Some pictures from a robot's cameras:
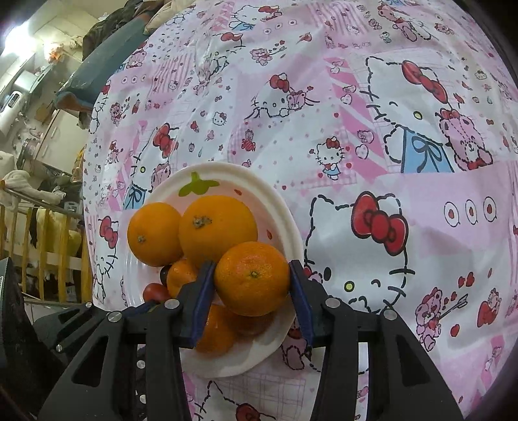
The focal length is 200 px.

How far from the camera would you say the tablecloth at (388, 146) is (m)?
The tablecloth at (388, 146) is at a depth of 0.119 m.
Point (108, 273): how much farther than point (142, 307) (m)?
Measured from the camera, point (108, 273) sits behind point (142, 307) by 0.084 m.
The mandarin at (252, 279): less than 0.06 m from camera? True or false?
false
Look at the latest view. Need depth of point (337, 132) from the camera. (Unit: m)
Seen from the camera, point (337, 132) lies at a depth of 0.146 m.
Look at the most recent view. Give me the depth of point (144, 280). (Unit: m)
The range from the camera to point (144, 280) is 0.199 m.
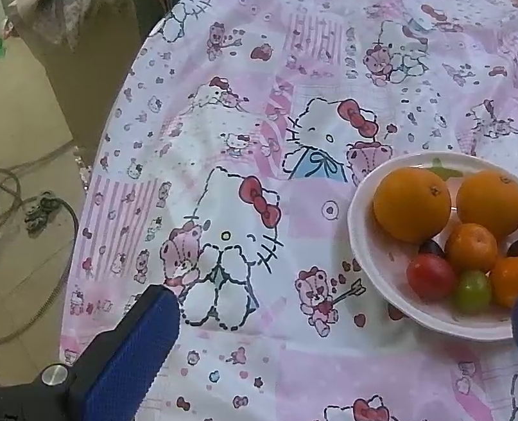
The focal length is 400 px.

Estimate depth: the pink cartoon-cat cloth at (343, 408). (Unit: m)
From the viewpoint of this photo, the pink cartoon-cat cloth at (343, 408) is 0.226 m away.
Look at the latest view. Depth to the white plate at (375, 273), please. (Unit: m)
The white plate at (375, 273) lies at roughly 0.267 m from the camera.
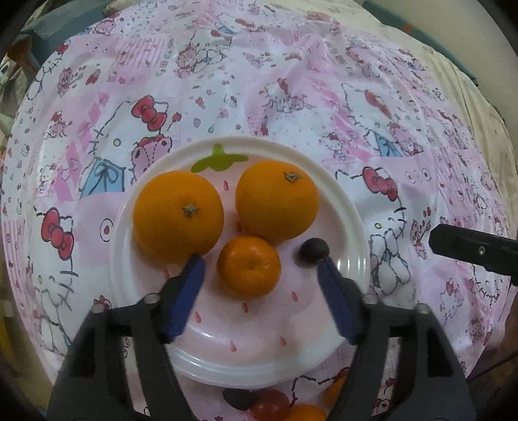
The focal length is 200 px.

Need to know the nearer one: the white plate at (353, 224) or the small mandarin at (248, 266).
Comparing how far the white plate at (353, 224) and the small mandarin at (248, 266) are from the camera, the nearer is the small mandarin.
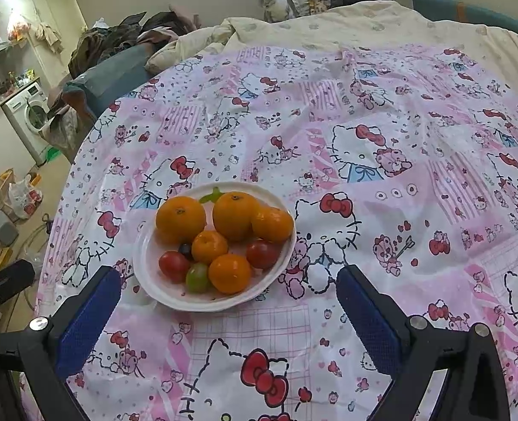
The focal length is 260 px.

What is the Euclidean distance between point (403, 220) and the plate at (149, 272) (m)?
Point (403, 220) and the plate at (149, 272) sit about 0.304 m from each other.
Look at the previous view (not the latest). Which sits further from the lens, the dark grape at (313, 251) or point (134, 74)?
Ranking point (134, 74) and the dark grape at (313, 251) by depth, the farther comes out as point (134, 74).
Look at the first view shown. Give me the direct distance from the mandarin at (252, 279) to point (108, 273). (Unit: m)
The Euclidean distance from the mandarin at (252, 279) to point (108, 273) measures 0.244 m.
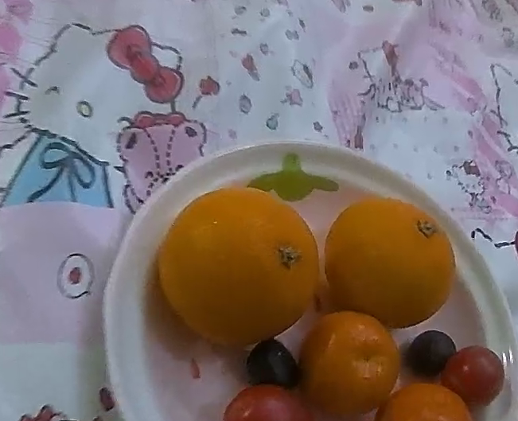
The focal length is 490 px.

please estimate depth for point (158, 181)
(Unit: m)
Point (158, 181) lies at roughly 0.231 m from the camera.
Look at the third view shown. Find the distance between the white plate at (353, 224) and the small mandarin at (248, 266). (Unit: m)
The estimated distance from the small mandarin at (248, 266) to the white plate at (353, 224) is 0.098 m.
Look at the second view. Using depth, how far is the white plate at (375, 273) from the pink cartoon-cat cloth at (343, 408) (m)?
Measured point to point, the white plate at (375, 273) and the pink cartoon-cat cloth at (343, 408) are 0.097 m apart.
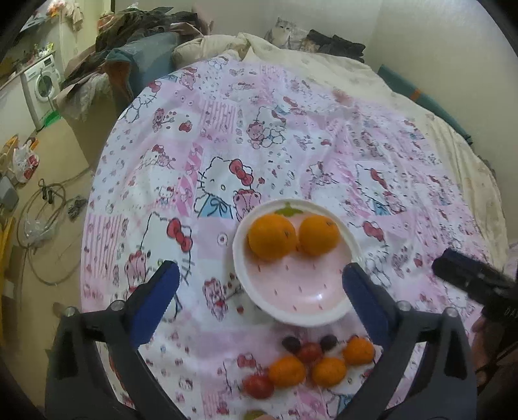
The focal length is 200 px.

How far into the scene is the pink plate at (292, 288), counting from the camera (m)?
The pink plate at (292, 288) lies at roughly 0.256 m from the camera.
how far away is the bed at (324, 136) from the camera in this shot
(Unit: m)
The distance from the camera to the bed at (324, 136) is 0.461 m.
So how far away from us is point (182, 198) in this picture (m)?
The camera is separated from point (182, 198) by 0.278 m.
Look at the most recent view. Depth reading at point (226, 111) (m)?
Along the camera's viewing axis, point (226, 111) is 0.434 m out.
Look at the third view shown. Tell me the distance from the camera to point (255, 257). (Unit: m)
The photo places point (255, 257) at a depth of 0.122 m.
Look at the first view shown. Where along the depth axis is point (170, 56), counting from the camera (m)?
Point (170, 56) lies at roughly 0.298 m from the camera.
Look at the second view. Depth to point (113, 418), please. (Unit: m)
The depth of point (113, 418) is 0.074 m.
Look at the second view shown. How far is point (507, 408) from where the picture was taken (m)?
Seen from the camera, point (507, 408) lies at a depth of 0.208 m.
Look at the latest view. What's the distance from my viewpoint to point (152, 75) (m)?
The camera's distance to point (152, 75) comes out to 0.338 m.
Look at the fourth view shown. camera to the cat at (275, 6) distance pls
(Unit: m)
The z-distance from the camera to the cat at (275, 6) is 1.053 m.
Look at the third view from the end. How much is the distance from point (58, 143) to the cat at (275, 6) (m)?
The real-world distance between point (58, 143) and the cat at (275, 6) is approximately 1.206 m.
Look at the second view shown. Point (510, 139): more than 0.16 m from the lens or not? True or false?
true
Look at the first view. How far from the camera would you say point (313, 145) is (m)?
The camera is separated from point (313, 145) by 0.157 m.
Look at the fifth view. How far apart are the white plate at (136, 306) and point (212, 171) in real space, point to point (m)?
A string stretched from the white plate at (136, 306) to point (212, 171) would measure 0.074 m.
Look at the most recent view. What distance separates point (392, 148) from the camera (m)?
In camera coordinates, point (392, 148) has a depth of 0.489 m.
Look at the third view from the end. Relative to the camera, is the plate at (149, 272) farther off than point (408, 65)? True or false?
false
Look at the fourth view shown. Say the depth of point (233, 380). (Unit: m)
Relative to the camera, point (233, 380) sits at a depth of 0.204 m.
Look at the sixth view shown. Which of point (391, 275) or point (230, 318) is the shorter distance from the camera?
Comparing point (391, 275) and point (230, 318), the smaller distance from the camera belongs to point (230, 318).
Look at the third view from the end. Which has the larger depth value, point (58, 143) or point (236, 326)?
From the camera's viewpoint, the farther of point (58, 143) and point (236, 326) is point (58, 143).
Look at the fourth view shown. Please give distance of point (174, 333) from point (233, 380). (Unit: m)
Point (174, 333) and point (233, 380) are 0.083 m apart.
